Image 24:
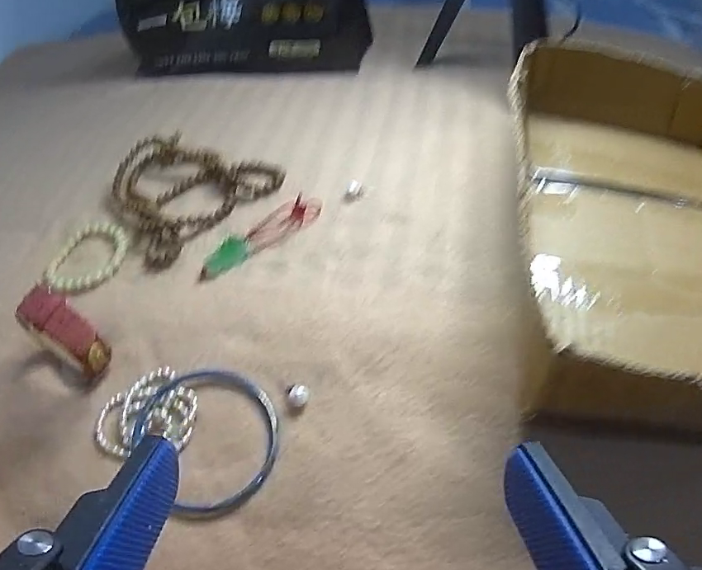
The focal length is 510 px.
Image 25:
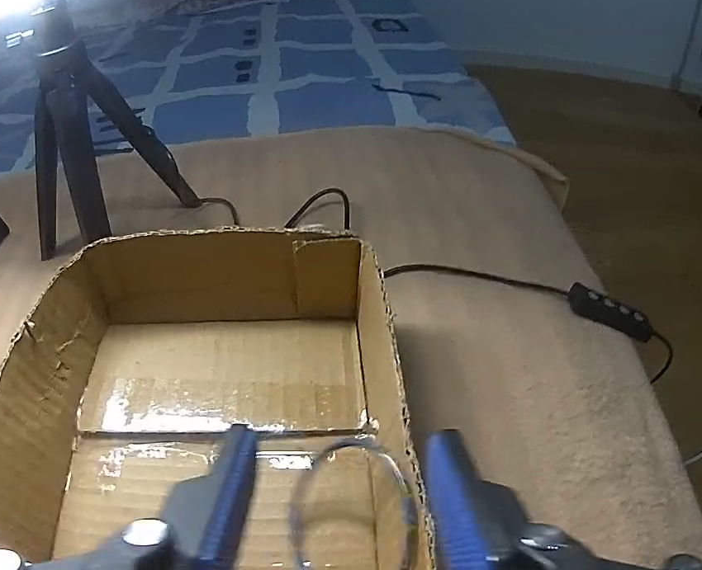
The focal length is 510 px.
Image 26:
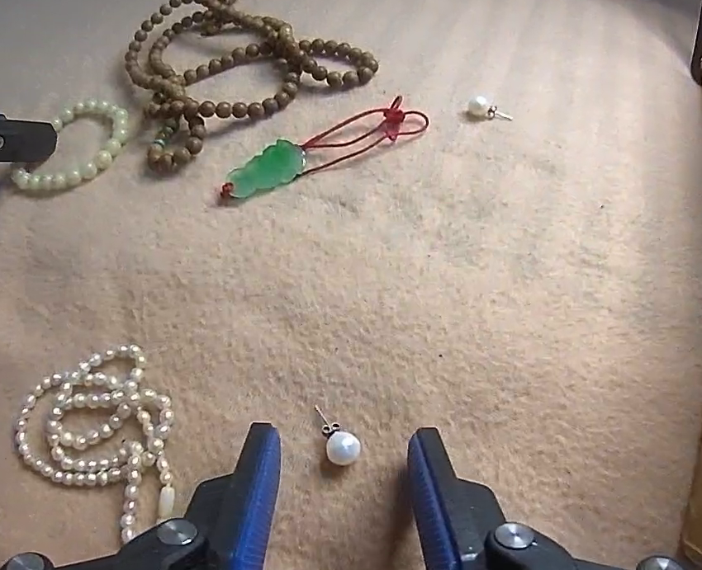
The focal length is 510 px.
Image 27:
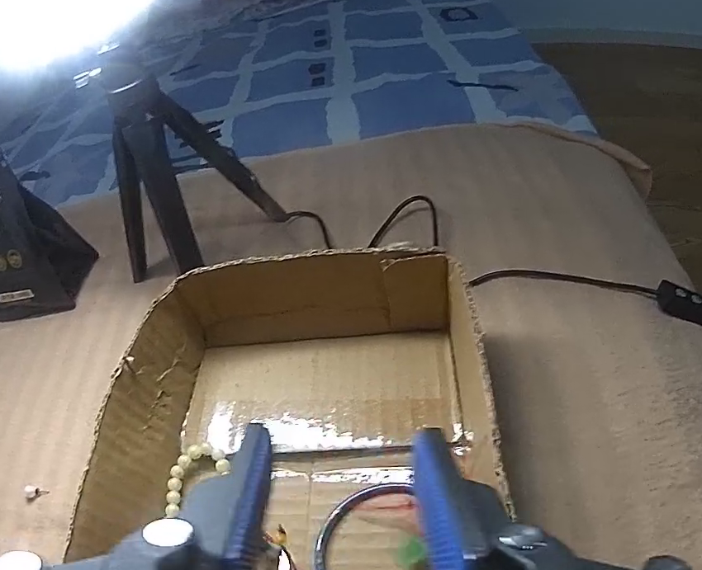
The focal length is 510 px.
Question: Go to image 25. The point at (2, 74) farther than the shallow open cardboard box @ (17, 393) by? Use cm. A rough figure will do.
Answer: 55 cm

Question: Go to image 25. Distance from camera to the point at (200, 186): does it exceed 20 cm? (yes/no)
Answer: Yes

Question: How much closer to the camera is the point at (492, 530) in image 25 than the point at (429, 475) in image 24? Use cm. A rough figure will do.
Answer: 13 cm

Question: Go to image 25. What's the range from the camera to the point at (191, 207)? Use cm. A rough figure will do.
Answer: 39 cm

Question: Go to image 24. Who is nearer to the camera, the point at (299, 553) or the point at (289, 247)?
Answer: The point at (299, 553)

